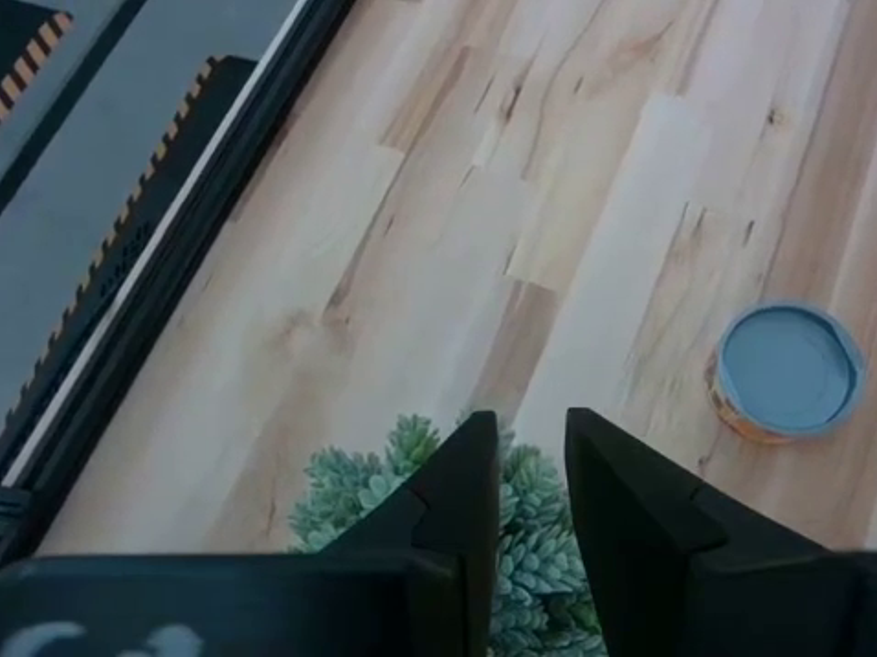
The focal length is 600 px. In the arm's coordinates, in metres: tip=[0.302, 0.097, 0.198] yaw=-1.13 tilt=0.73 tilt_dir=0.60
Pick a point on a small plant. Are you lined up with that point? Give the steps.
Small plant: pixel (532, 558)
Going straight down, the gripper lands at: (548, 494)
Error right in the image: about -0.005 m
Error up in the image: about -0.020 m
Image right, in the arm's axes = (cos(yaw), sin(yaw)) = (cos(-1.13), sin(-1.13)) = (0.427, -0.904)
Image up, in the arm's axes = (-sin(yaw), cos(yaw)) = (0.904, 0.427)
Move = error right * image right + error up * image up = -0.005 * (0.427, -0.904) + (-0.020) * (0.904, 0.427) = (-0.020, -0.004) m
Goal = tip + move = (0.302, 0.097) + (-0.020, -0.004) = (0.282, 0.093) m
Distance to move = sqrt((-0.020)^2 + (-0.004)^2) = 0.02040 m
Lined up (within 0.02 m)? 0.02040 >= 0.02, so no
